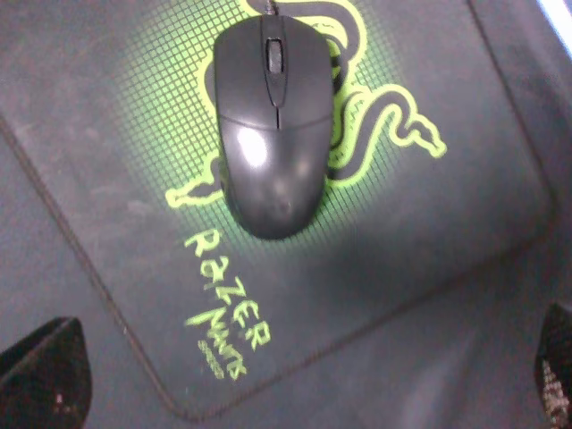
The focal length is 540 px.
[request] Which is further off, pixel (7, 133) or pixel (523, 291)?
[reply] pixel (523, 291)
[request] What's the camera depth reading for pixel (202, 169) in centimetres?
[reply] 27.8 cm
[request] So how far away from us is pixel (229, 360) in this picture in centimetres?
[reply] 29.3 cm
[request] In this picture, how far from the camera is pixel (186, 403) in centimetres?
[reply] 29.4 cm
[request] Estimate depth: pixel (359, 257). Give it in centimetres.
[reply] 29.6 cm
